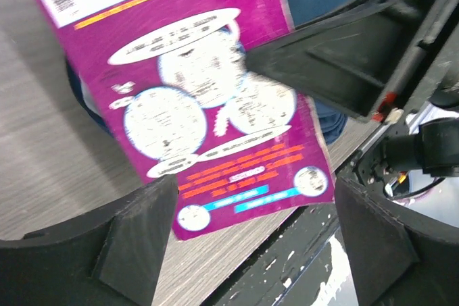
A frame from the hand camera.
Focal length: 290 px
the purple cover seen at (211, 103) forward distance from tips along the gripper's pointing direction: 2.2 inches
L/R of the purple cover seen at (211, 103) w.r.t. gripper: left
